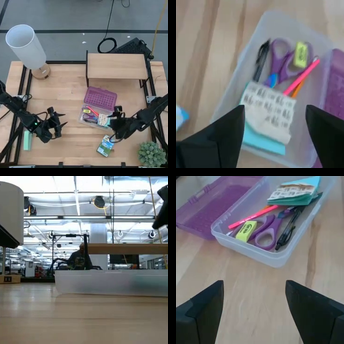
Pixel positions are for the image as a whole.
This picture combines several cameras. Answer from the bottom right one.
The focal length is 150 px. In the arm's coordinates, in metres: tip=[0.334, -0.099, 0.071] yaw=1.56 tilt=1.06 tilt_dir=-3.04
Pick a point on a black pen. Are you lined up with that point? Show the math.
Black pen: at (289, 224)
Going straight down, the gripper lands at: (264, 323)
Offset right in the image ≈ 0.056 m
Offset up in the image ≈ 0.149 m
Image right, in the arm's axes = (cos(yaw), sin(yaw)) = (cos(1.56), sin(1.56)) = (0.011, 1.000)
Image up, in the arm's axes = (-sin(yaw), cos(yaw)) = (-1.000, 0.011)
Move = offset right * image right + offset up * image up = 0.056 * (0.011, 1.000) + 0.149 * (-1.000, 0.011) = (-0.148, 0.058) m
Goal = tip + move = (0.334, -0.099) + (-0.148, 0.058) = (0.186, -0.041) m
Length of the move = sqrt((-0.148)^2 + 0.058^2) = 0.159 m
Lined up (within 0.02 m)? 0.159 >= 0.02, so no
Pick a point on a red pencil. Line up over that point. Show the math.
Red pencil: at (252, 217)
Going straight down, the gripper lands at: (264, 323)
Offset right in the image ≈ -0.004 m
Offset up in the image ≈ 0.183 m
Image right, in the arm's axes = (cos(yaw), sin(yaw)) = (cos(1.56), sin(1.56)) = (0.011, 1.000)
Image up, in the arm's axes = (-sin(yaw), cos(yaw)) = (-1.000, 0.011)
Move = offset right * image right + offset up * image up = -0.004 * (0.011, 1.000) + 0.183 * (-1.000, 0.011) = (-0.183, -0.002) m
Goal = tip + move = (0.334, -0.099) + (-0.183, -0.002) = (0.151, -0.101) m
Length of the move = sqrt((-0.183)^2 + (-0.002)^2) = 0.183 m
Lined up to begin with (within 0.02 m)? 0.183 >= 0.02, so no
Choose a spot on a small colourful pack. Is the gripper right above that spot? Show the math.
Small colourful pack: at (296, 190)
Going straight down, the gripper lands at: (264, 323)
Offset right in the image ≈ 0.082 m
Offset up in the image ≈ 0.218 m
Image right, in the arm's axes = (cos(yaw), sin(yaw)) = (cos(1.56), sin(1.56)) = (0.011, 1.000)
Image up, in the arm's axes = (-sin(yaw), cos(yaw)) = (-1.000, 0.011)
Move = offset right * image right + offset up * image up = 0.082 * (0.011, 1.000) + 0.218 * (-1.000, 0.011) = (-0.217, 0.084) m
Goal = tip + move = (0.334, -0.099) + (-0.217, 0.084) = (0.117, -0.015) m
Length of the move = sqrt((-0.217)^2 + 0.084^2) = 0.233 m
Lined up (within 0.02 m)? 0.233 >= 0.02, so no
